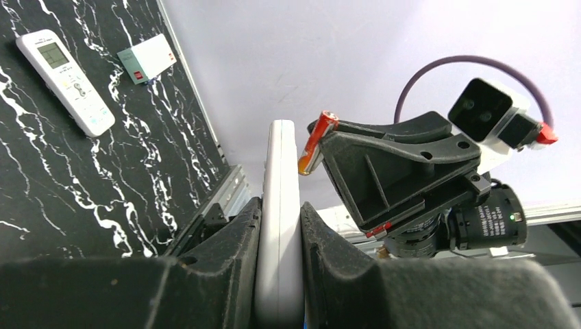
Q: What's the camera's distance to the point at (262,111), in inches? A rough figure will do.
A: ~30 in
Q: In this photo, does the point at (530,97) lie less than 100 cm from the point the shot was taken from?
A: yep
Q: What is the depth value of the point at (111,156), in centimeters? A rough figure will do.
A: ~43 cm
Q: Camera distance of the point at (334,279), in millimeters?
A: ~55 mm
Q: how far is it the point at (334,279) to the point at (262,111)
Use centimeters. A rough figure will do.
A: ~74 cm
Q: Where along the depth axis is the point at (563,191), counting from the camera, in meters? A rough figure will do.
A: ~0.74 m
